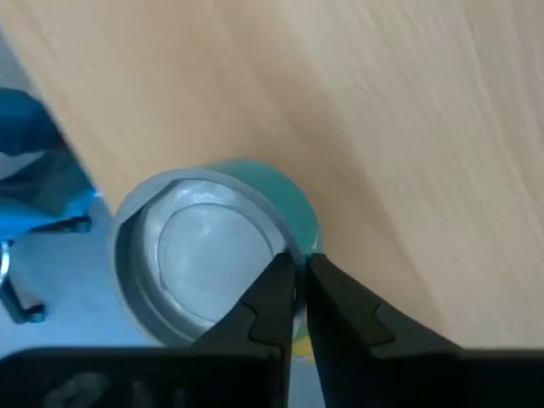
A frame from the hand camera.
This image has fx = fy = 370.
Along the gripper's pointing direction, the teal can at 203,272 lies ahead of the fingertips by 0.009 m.
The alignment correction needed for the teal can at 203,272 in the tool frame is 0.032 m left and 0.009 m down.
